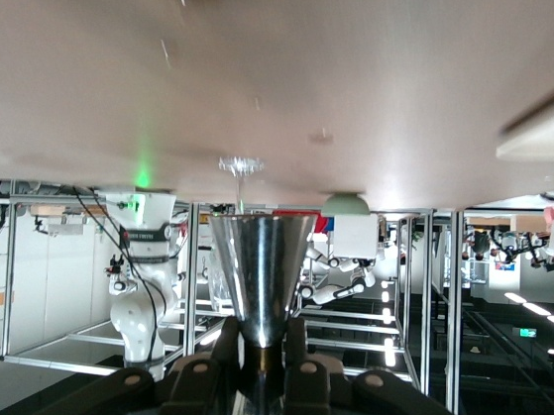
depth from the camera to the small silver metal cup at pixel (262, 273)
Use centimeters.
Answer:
About 12.9 centimeters.
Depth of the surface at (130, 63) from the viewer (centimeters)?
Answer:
About 19.7 centimeters.
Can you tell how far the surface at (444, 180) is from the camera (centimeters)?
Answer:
About 63.2 centimeters.
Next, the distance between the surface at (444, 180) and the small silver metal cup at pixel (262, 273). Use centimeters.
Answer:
About 58.1 centimeters.
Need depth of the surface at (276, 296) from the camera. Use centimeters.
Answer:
About 13.2 centimeters.
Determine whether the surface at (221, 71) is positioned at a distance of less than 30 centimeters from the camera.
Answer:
Yes.
